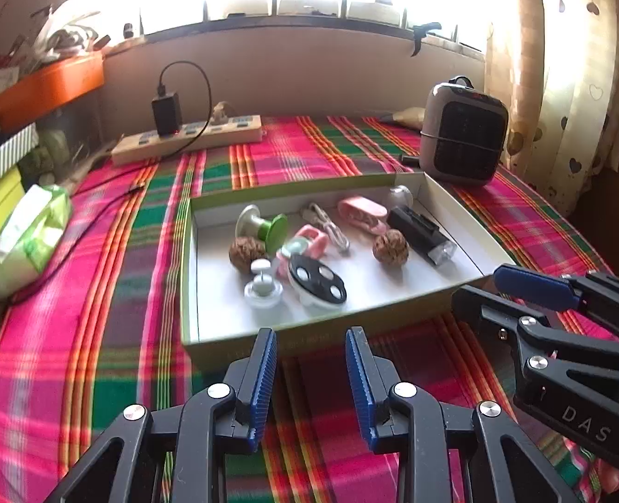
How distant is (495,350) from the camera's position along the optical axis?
17.0 cm

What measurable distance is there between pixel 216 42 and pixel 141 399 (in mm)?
589

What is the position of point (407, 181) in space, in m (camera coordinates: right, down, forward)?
(0.103, -0.075, 0.286)

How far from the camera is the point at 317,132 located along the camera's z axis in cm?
46.5

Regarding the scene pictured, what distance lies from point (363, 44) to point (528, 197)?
434mm

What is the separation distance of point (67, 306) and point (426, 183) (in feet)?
1.214

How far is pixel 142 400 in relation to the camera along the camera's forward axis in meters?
0.137

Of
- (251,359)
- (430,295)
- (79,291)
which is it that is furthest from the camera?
(79,291)

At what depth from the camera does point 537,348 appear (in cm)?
7.8

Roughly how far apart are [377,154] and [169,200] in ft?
0.972

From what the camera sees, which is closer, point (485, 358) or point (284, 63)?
point (485, 358)

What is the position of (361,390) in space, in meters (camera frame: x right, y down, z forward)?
(0.016, 0.043, 0.081)

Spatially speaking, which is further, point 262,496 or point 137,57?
point 137,57

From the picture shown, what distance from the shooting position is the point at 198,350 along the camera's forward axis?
0.446ft

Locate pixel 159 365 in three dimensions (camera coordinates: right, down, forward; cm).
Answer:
(-9.7, 7.2, 15.6)

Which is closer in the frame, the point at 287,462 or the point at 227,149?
the point at 287,462

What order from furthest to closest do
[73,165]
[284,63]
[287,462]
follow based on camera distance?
[284,63]
[73,165]
[287,462]

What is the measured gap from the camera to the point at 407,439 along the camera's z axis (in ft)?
0.193

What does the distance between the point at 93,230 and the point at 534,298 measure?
393 mm

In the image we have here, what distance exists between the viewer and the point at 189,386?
0.148 m

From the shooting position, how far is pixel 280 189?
0.827 feet

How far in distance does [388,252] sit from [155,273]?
0.188 m

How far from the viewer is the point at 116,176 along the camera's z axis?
346mm
